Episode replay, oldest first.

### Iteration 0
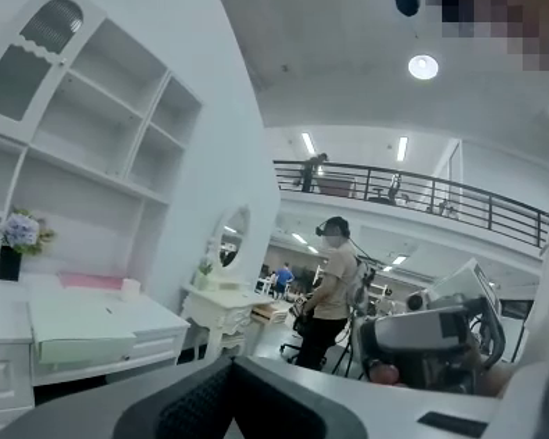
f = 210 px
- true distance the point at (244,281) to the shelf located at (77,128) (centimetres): 192
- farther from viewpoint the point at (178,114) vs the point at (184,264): point at (184,264)
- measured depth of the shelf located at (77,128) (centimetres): 69

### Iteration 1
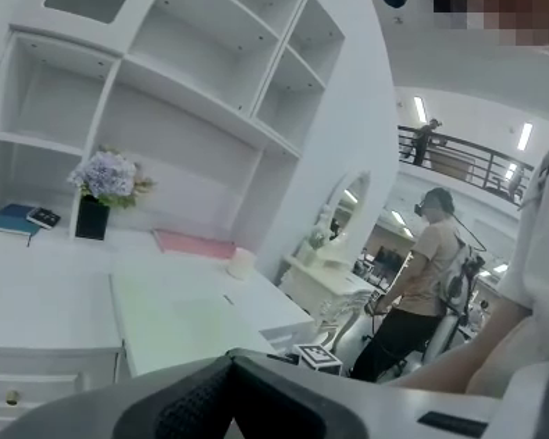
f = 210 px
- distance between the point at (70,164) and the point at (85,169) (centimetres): 27
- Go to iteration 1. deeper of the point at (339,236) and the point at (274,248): point at (339,236)
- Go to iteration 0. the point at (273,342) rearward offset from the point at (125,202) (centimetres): 168
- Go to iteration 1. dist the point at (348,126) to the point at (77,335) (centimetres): 161
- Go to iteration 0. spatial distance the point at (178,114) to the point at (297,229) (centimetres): 432
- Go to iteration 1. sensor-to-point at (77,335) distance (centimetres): 20
